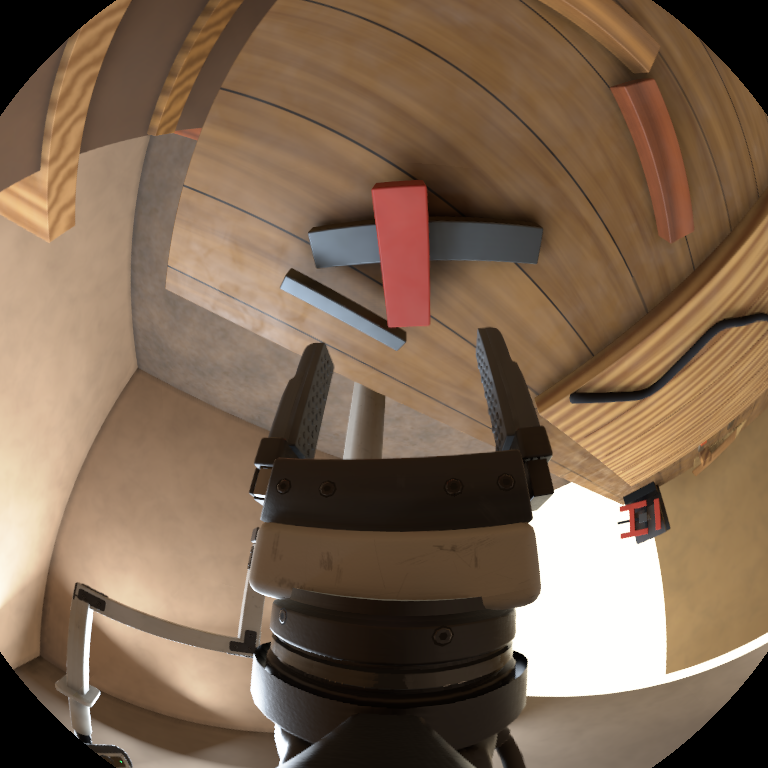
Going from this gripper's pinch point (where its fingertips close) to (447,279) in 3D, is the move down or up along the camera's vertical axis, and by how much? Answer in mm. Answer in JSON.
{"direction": "up", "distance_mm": 92}

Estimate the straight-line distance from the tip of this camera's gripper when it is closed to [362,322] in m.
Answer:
0.156

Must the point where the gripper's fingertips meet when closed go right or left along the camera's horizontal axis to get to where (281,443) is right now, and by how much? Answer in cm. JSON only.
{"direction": "left", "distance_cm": 4.3}

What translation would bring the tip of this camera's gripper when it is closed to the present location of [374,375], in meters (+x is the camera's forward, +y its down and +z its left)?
(0.261, 0.005, 0.021)

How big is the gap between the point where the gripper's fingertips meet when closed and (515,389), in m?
0.057

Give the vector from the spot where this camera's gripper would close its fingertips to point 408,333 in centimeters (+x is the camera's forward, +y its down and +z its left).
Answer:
(20.3, -4.3, -2.1)

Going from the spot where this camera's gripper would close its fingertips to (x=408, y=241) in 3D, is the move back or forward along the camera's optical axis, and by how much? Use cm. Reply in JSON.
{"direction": "forward", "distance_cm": 7.0}

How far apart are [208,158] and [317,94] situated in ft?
0.397

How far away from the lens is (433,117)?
0.156 m

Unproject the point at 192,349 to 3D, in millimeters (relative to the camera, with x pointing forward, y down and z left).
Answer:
(1424, -208, 1155)

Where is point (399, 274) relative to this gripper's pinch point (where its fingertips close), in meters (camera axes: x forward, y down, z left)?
(0.092, -0.074, -0.005)

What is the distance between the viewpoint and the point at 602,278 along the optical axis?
24.5cm

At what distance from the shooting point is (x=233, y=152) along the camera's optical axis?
0.568 ft

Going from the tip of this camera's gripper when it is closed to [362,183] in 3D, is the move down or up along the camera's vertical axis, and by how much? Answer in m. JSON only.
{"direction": "up", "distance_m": 0.161}

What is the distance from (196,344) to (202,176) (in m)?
1.519

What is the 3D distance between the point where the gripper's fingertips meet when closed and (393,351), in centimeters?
22.7

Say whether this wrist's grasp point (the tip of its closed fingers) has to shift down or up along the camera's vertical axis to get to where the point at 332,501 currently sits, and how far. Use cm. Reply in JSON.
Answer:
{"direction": "down", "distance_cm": 4.6}

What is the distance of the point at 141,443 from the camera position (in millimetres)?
1359

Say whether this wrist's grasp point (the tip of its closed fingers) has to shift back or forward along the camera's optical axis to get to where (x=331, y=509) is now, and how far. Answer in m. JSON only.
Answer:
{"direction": "back", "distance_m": 0.065}

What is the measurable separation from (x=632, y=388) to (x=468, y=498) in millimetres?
467
